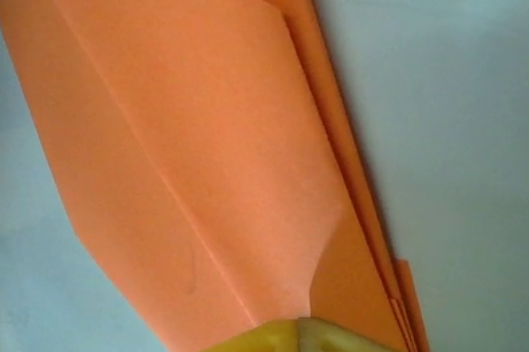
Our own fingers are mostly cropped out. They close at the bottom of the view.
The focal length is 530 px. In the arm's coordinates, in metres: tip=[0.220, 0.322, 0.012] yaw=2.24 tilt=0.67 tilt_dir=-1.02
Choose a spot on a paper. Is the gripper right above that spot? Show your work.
Paper: at (189, 107)
Going straight down, the gripper lands at: (305, 343)
Gap right in the image: about -0.023 m
Gap up in the image: about 0.040 m
Image right, in the arm's axes = (cos(yaw), sin(yaw)) = (cos(2.24), sin(2.24)) = (-0.620, 0.784)
Image up, in the arm's axes = (-sin(yaw), cos(yaw)) = (-0.784, -0.620)
Move = gap right * image right + gap up * image up = -0.023 * (-0.620, 0.784) + 0.040 * (-0.784, -0.620) = (-0.017, -0.043) m
Target = tip + move = (0.220, 0.322) + (-0.017, -0.043) = (0.203, 0.279) m
Distance to move = sqrt((-0.017)^2 + (-0.043)^2) = 0.046 m
Lined up (within 0.02 m)? 0.046 >= 0.02, so no
